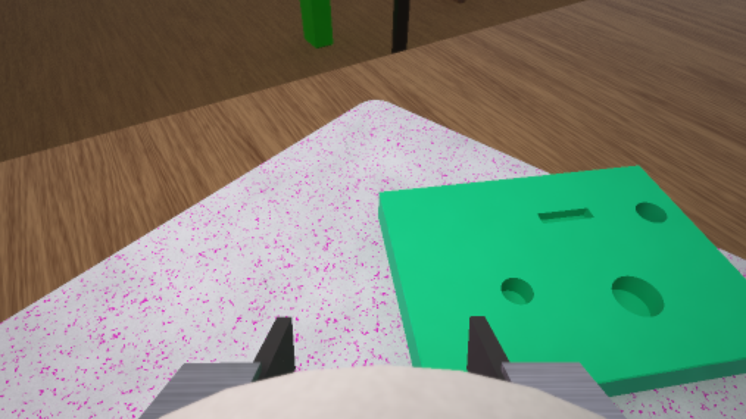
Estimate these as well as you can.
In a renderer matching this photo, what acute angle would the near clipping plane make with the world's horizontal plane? ~45°
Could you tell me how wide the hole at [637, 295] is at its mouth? ~1.9 cm
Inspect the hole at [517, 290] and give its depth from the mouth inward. ~0.9 cm
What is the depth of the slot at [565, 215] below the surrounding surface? ~0.5 cm
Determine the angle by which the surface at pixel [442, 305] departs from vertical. ~90°
